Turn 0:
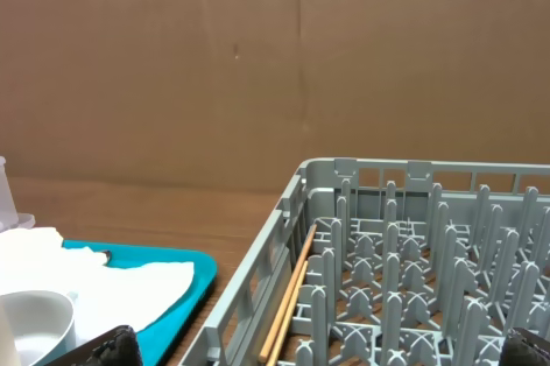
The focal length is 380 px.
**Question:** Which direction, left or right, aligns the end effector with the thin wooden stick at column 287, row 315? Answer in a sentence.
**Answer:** The thin wooden stick at column 287, row 315 is positioned to the gripper's left.

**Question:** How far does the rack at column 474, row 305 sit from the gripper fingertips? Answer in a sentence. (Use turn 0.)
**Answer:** Distance from the claw tips to the rack at column 474, row 305 is estimated at 19.2 cm.

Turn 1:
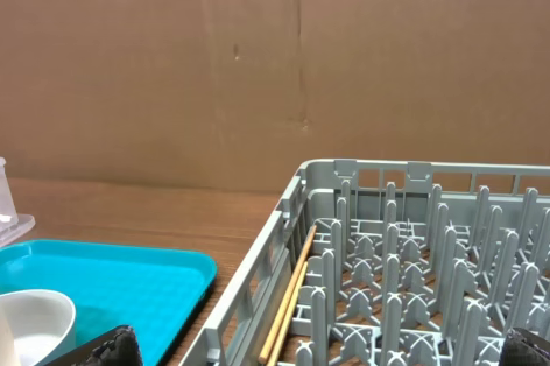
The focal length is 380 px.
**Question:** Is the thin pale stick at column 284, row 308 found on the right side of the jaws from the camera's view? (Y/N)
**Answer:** N.

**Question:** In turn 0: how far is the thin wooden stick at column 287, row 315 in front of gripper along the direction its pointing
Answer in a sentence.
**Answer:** Looking down the gripper's axis, the fingertips are behind the thin wooden stick at column 287, row 315 by 20.0 cm.

